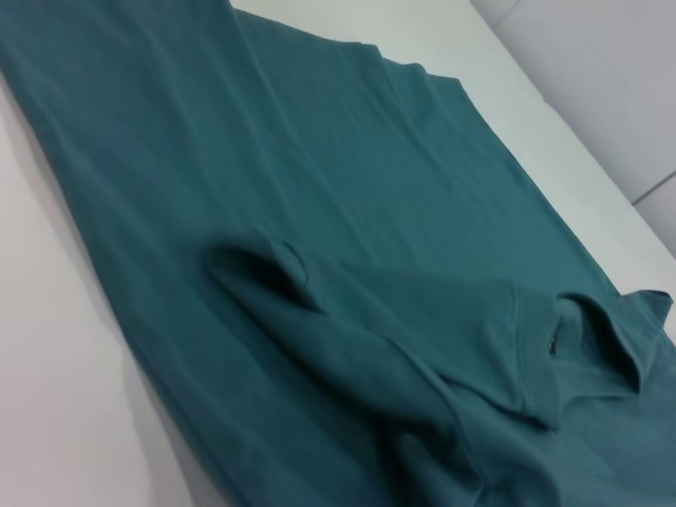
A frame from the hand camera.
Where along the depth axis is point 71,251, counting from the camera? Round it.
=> Point 71,251 sits about 24 centimeters away.
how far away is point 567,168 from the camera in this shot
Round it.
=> Point 567,168 sits about 82 centimeters away.
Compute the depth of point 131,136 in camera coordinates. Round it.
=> Estimated at 30 centimeters.
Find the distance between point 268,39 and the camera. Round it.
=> Looks like 46 centimeters.
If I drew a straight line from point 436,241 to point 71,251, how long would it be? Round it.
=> Around 26 centimeters, point to point.
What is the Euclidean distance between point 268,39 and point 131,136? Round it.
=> About 20 centimeters.
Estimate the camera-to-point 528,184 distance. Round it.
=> It's 64 centimeters away.
